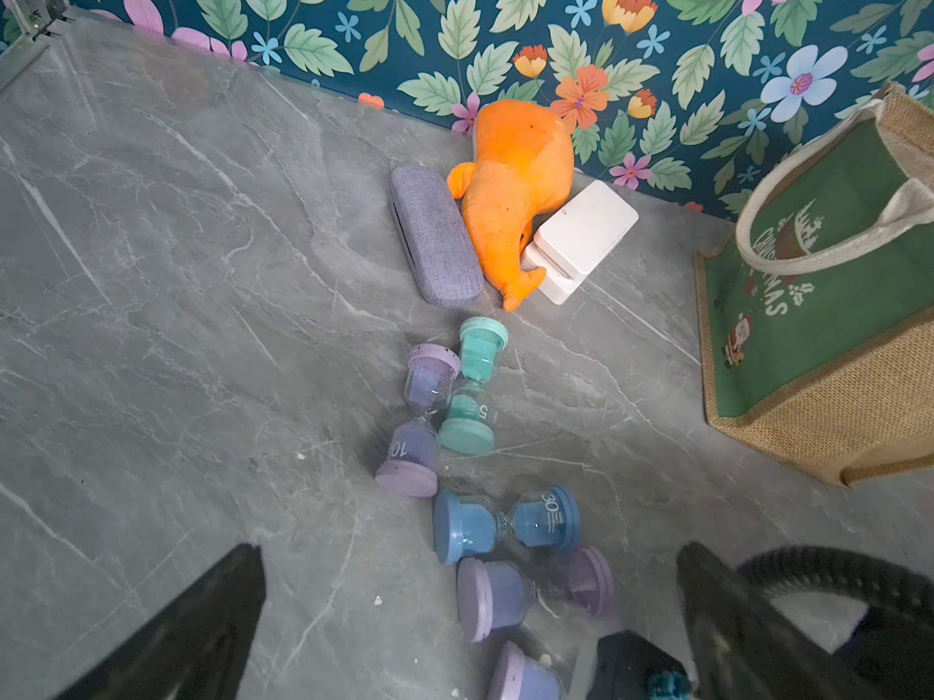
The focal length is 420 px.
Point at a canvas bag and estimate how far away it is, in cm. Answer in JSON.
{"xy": [889, 358], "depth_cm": 31.8}
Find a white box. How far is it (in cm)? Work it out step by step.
Position in the image: (595, 219)
Edges: (563, 207), (609, 251)
Apparent size = √((609 - 563)² + (251 - 207)²) = 64 px
Actual size ≈ 6.5 cm
Depth = focal length · actual size / apparent size = 420 · 6.5 / 64 = 42.7 cm
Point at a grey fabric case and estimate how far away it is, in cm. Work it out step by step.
Position in the image: (440, 253)
Edges: (405, 247), (464, 225)
Apparent size = √((464 - 405)² + (247 - 225)²) = 63 px
Actual size ≈ 6.0 cm
Depth = focal length · actual size / apparent size = 420 · 6.0 / 63 = 40.0 cm
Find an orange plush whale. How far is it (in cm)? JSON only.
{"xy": [516, 185], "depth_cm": 41.9}
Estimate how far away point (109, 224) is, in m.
0.335
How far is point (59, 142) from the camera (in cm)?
35.6
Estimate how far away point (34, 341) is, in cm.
28.1
